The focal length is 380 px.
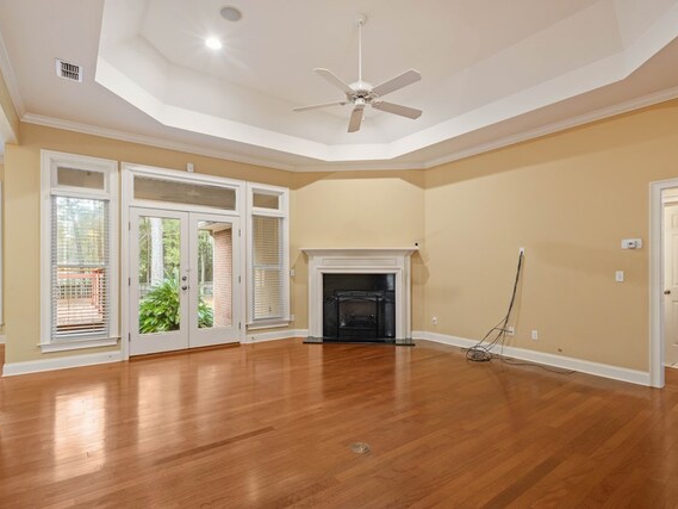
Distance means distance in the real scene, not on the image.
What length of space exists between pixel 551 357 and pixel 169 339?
5.21 metres

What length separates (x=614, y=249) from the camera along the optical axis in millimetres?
4248

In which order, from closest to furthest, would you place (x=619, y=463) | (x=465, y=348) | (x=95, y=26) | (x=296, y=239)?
(x=619, y=463)
(x=95, y=26)
(x=465, y=348)
(x=296, y=239)

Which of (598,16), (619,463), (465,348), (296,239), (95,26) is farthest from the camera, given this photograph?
(296,239)

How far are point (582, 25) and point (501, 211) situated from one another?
239 cm

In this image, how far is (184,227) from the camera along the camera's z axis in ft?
18.6

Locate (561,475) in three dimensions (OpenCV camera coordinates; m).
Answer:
(1.39, 1.38, 2.33)

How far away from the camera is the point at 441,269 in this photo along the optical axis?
6278mm

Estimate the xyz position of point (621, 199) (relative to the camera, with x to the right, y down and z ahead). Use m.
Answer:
(3.19, -0.62, 4.19)

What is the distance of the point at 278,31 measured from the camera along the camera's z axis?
393cm

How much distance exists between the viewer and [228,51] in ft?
14.1

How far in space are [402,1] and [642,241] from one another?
353cm

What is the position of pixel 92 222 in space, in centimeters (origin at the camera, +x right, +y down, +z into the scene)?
(-325, -42, 504)

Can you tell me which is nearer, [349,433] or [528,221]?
[349,433]

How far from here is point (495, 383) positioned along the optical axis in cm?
410

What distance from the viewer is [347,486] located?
223cm

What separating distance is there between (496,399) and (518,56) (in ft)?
12.2

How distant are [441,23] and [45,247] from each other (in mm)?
5208

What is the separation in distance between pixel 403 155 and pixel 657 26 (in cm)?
343

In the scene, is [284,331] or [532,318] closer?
[532,318]

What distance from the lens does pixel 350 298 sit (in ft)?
21.4

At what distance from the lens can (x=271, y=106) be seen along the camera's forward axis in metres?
5.56

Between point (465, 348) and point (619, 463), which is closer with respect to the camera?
point (619, 463)
